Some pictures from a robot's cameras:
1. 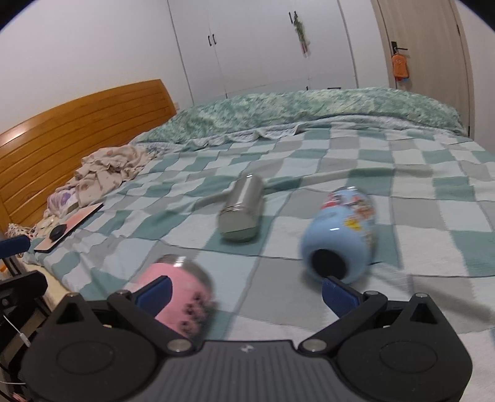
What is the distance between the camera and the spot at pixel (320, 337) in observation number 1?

The spot at pixel (320, 337) in observation number 1 has a depth from the camera of 6 cm.

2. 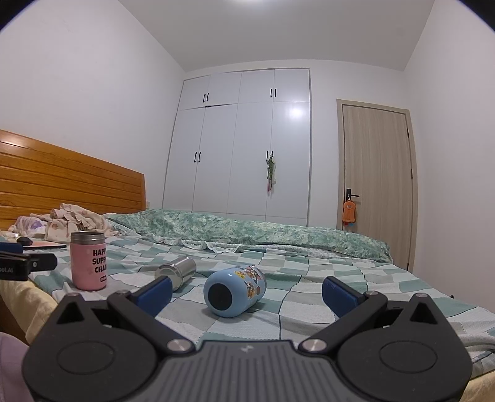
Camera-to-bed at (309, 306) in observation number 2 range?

The scene depth at the bed at (309, 306) in observation number 2 is 42 cm.

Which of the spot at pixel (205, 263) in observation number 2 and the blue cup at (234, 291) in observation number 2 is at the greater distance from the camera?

Of the spot at pixel (205, 263) in observation number 2 and the blue cup at (234, 291) in observation number 2, the one farther from the camera is the spot at pixel (205, 263) in observation number 2.

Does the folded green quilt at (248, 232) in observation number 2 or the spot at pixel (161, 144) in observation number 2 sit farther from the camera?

Checking the folded green quilt at (248, 232) in observation number 2 against the spot at pixel (161, 144) in observation number 2, the farther from the camera turns out to be the spot at pixel (161, 144) in observation number 2.

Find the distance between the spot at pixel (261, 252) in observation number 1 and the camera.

The spot at pixel (261, 252) in observation number 1 has a depth from the camera of 32 cm.

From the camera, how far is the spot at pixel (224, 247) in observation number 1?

Looking through the camera, the spot at pixel (224, 247) in observation number 1 is about 35 cm away.

